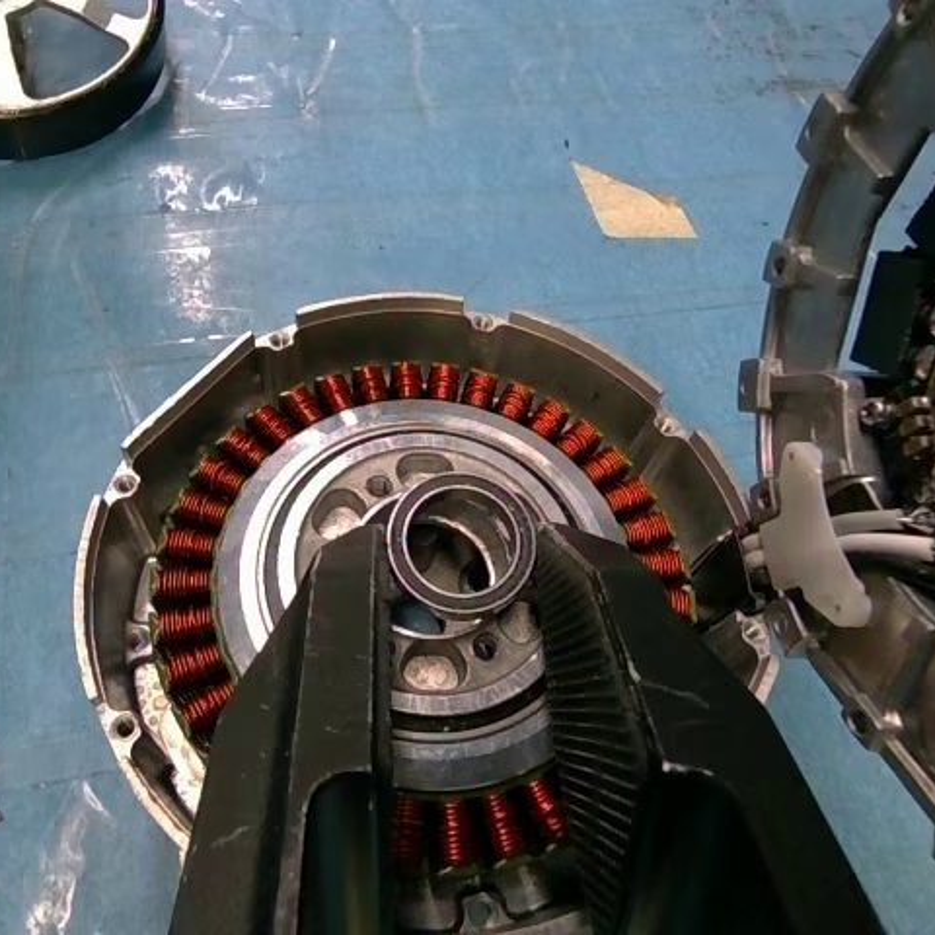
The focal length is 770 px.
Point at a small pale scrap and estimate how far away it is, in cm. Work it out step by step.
Pixel: (630, 213)
Opposite edges: (587, 197), (695, 237)
Span in the image = √((695 - 587)² + (237 - 197)²) = 115 px
Real span ≈ 2.9 cm
Distance = focal length · real span / span in the image = 770 · 2.9 / 115 = 19.4 cm
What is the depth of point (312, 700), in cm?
6.6
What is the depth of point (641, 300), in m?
0.180
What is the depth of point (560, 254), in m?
0.185
